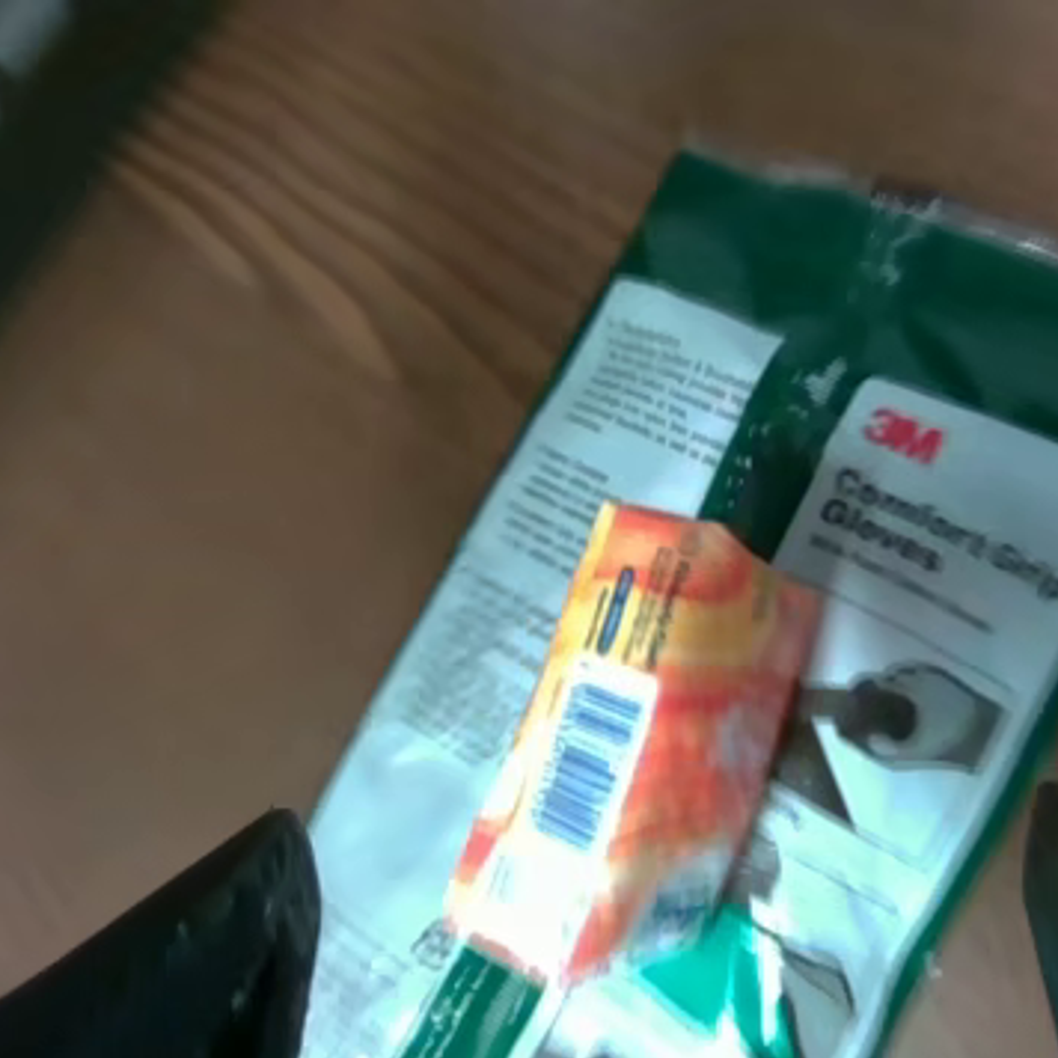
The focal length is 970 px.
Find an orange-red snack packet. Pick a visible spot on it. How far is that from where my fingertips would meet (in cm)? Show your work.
Where the fingertips would meet: at (646, 884), depth ≈ 9.5 cm
Orange-red snack packet: at (613, 821), depth ≈ 15.0 cm
Ahead = object depth − fingertip depth = 15.0 − 9.5 = 5.5 cm
Right of the fingertips ≈ -0.5 cm
Down from the fingertips ≈ 1.0 cm
Total distance = √(ahead² + right² + down²) = √(5.5² + (-0.5)² + 1.0²) = 5.6 cm
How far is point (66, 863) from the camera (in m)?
0.255
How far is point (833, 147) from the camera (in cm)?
23.7
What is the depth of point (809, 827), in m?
0.185
